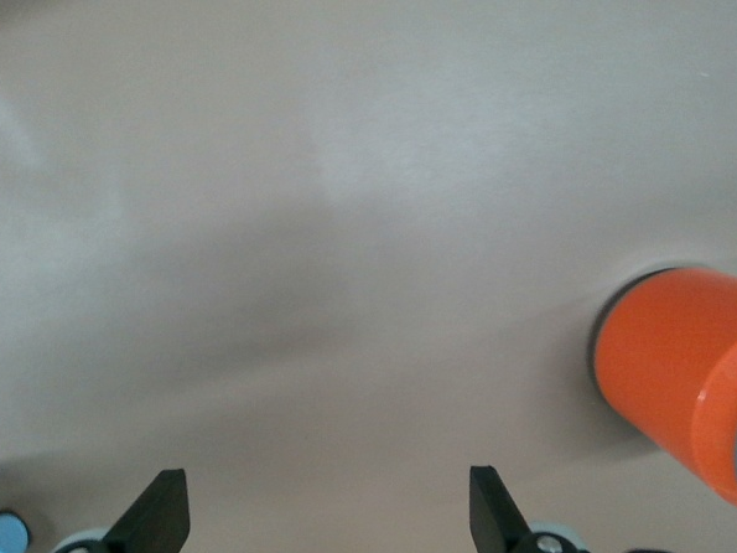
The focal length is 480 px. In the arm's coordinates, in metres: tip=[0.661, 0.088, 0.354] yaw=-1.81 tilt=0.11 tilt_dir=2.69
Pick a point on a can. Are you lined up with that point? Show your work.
Can: pixel (680, 372)
Going straight down, the gripper lands at: (355, 282)
Error right in the picture ~ 0.273 m
Error up in the picture ~ -0.054 m
Picture right, in the arm's axes = (cos(yaw), sin(yaw)) = (cos(-1.81), sin(-1.81)) = (-0.237, -0.972)
Picture up, in the arm's axes = (-sin(yaw), cos(yaw)) = (0.972, -0.237)
Move = error right * picture right + error up * picture up = 0.273 * (-0.237, -0.972) + (-0.054) * (0.972, -0.237) = (-0.117, -0.253) m
Goal = tip + move = (0.661, 0.088) + (-0.117, -0.253) = (0.544, -0.165) m
Distance to move = sqrt((-0.117)**2 + (-0.253)**2) = 0.279 m
Lined up (within 0.02 m)? 0.279 >= 0.02, so no
